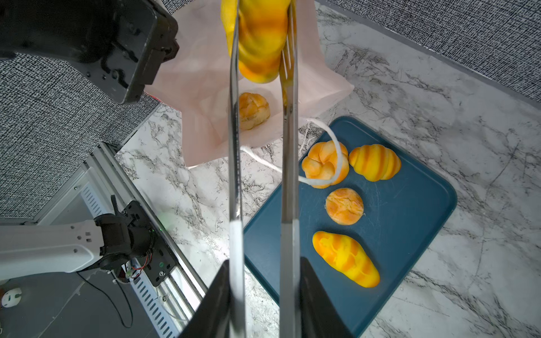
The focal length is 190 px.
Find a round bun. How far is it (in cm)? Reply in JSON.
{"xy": [344, 206], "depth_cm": 35.5}
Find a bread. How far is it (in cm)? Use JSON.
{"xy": [254, 110], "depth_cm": 35.9}
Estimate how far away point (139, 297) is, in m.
0.429
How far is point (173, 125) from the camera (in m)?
0.533
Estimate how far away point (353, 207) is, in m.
0.352
